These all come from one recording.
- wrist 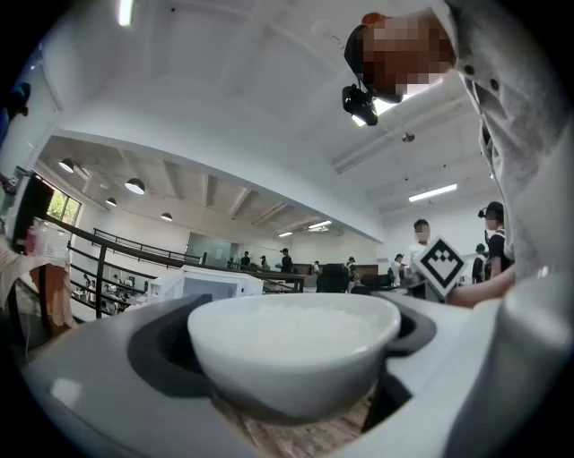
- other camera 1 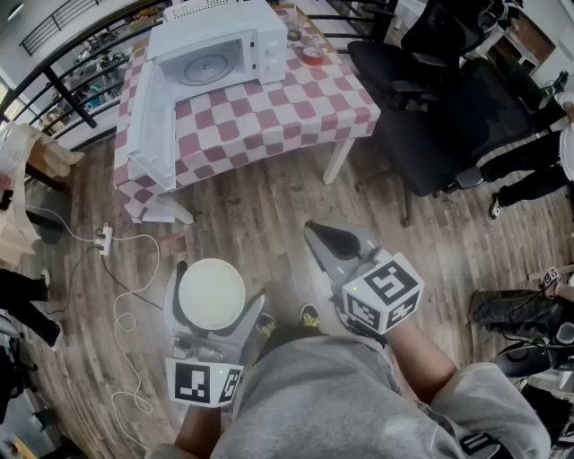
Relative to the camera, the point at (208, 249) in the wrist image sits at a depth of 5.12 m.
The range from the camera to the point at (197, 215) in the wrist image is 4.89 m.
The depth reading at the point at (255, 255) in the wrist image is 5.46 m.
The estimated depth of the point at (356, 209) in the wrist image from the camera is 3.16 m.
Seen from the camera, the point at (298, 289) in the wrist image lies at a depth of 2.00 m.
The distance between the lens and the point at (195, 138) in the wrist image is 1.36 m.
